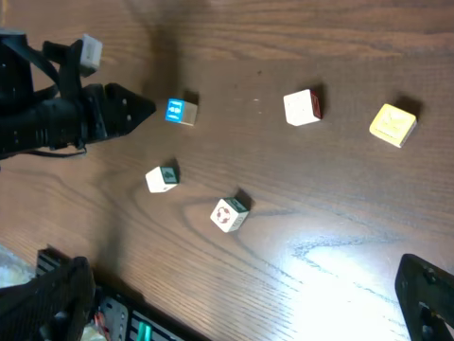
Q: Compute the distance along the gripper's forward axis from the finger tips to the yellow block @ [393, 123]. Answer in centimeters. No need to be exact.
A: 20 centimeters
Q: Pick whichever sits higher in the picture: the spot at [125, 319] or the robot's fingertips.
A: the robot's fingertips
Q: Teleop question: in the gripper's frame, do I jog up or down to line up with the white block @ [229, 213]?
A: down
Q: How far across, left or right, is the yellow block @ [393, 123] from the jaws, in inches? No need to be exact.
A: 6 inches to the right
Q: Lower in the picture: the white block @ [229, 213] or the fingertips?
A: the fingertips
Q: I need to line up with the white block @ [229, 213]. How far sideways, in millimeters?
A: 13 millimeters to the left
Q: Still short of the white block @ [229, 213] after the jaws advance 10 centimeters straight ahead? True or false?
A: true
